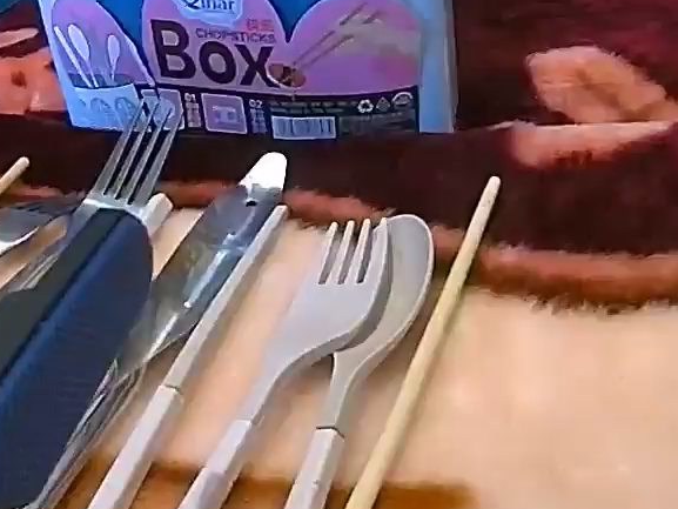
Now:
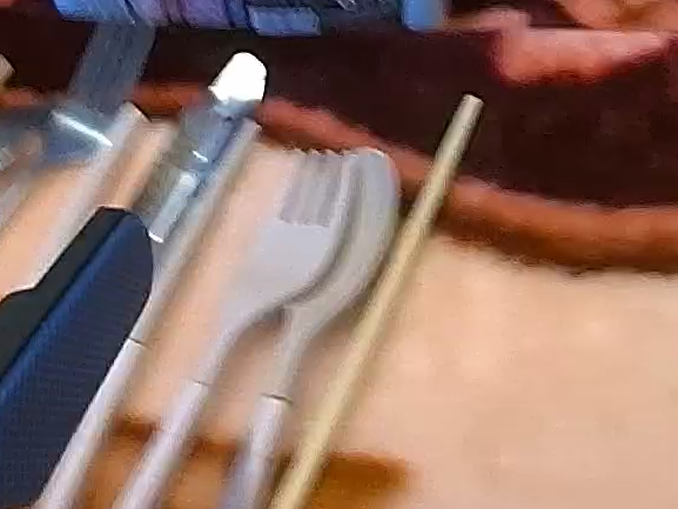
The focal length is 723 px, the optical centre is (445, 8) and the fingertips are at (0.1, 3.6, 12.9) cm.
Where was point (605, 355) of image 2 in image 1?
[656, 374]
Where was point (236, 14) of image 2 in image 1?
[256, 120]
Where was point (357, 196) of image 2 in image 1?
[393, 255]
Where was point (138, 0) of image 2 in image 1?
[158, 108]
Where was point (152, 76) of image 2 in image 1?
[175, 175]
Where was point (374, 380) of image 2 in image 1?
[424, 416]
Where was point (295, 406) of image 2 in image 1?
[346, 438]
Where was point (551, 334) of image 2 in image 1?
[599, 362]
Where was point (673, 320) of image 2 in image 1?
out of view
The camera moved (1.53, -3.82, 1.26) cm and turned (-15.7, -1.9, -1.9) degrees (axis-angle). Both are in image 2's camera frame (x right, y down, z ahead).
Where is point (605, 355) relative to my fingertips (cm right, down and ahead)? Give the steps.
Same point in image 1: (656, 374)
Lens distortion: significant, but it mostly cancels in the depth
Corrected for the turn = (656, 374) rotated by (15.7, 1.9, 1.9) degrees = (653, 159)
Disparity in y = 159 - 355 = -196 px
Pixels from centre = 159 - 8 = 151 px
Depth = (focal length * move down - pixels from centre * move ahead) / disparity = (723 * (-3.82) - 151 * 1.26) / (-196) = (-2761.86 - 190.26) / (-196) = -2952.12 / (-196) = 15.1 cm
Right of the camera ~ 3.7 cm
Down from the camera ~ 8.1 cm
From the fingertips = (right, down, depth) - fingertips = (3.7, 8.1, 15.1) - (0.1, 3.6, 12.9) = (3.6, 4.5, 2.2) cm
If I closed now, would that point be between the fingertips? no
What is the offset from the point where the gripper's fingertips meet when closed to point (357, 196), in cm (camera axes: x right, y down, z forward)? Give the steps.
Same point in image 1: (393, 255)
Lens distortion: small
Corrected for the turn = (393, 255) rotated by (15.7, 1.9, 1.9) degrees = (415, 46)
Disparity in y = 46 - 196 = -150 px
Pixels from centre = 46 - 8 = 38 px
Depth = (focal length * move down - pixels from centre * move ahead) / disparity = (723 * (-3.82) - 38 * 1.26) / (-150) = (-2761.86 - 47.88) / (-150) = -2809.74 / (-150) = 18.7 cm
Right of the camera = (x - centre x) * depth / focal length = (357 - 445) * 18.7 / 723 = -2.3 cm
Down from the camera = (y - centre y) * depth / focal length = (196 - 8) * 18.7 / 723 = 4.9 cm
From the fingertips = (right, down, depth) - fingertips = (-2.3, 4.9, 18.7) - (0.1, 3.6, 12.9) = (-2.4, 1.3, 5.8) cm
If I closed now, would that point be between the fingertips? no
